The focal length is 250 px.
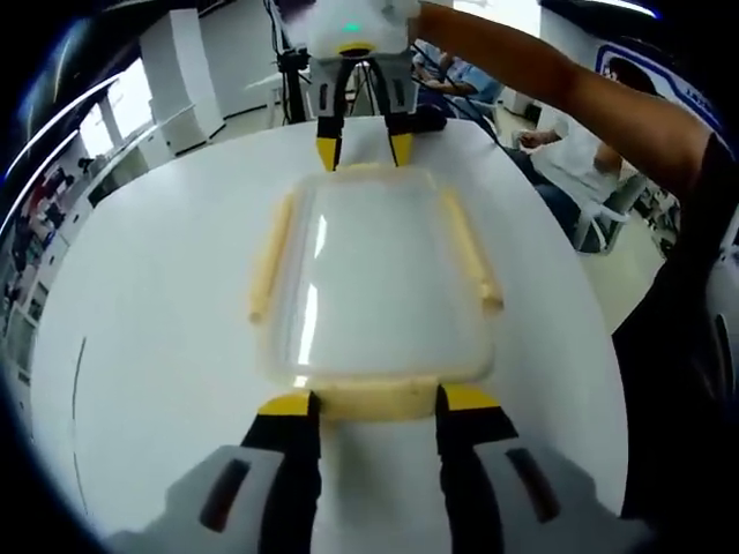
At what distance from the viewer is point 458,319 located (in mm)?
143

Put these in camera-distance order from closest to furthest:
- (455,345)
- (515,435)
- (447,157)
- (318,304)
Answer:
1. (515,435)
2. (455,345)
3. (318,304)
4. (447,157)

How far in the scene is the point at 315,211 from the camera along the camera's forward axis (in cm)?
20.7

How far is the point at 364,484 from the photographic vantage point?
9.2 cm

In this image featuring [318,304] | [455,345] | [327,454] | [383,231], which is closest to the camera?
[327,454]

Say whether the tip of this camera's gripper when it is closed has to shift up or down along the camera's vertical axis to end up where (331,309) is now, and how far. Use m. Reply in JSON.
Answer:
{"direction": "up", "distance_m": 0.029}

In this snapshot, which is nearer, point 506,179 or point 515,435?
point 515,435

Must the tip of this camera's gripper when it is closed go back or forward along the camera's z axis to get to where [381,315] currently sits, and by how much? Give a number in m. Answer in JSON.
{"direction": "forward", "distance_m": 0.023}

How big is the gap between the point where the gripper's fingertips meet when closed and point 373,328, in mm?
27

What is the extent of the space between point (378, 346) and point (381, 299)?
1.25 inches

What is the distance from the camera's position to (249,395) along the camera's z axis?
120mm

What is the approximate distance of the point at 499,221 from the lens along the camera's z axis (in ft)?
0.656

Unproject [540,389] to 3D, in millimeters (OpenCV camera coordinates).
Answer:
(104, 71, 114)

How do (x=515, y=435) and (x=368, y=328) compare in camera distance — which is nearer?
(x=515, y=435)

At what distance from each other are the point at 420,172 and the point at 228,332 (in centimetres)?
23.8

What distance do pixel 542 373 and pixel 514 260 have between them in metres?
0.092

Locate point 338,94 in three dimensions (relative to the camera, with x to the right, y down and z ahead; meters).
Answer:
(-0.034, -0.170, 0.179)

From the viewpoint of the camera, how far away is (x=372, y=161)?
264 mm

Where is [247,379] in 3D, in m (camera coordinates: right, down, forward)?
(-0.079, 0.063, 0.126)

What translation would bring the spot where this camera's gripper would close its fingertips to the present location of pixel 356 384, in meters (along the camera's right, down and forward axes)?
(-0.007, 0.006, -0.006)

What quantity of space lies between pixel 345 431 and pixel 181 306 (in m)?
0.164

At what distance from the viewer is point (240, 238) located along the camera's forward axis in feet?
0.648

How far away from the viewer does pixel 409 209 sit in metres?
0.205

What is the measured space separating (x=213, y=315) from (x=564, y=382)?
0.830 ft

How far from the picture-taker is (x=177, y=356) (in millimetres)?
131

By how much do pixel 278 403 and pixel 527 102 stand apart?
449.8 cm
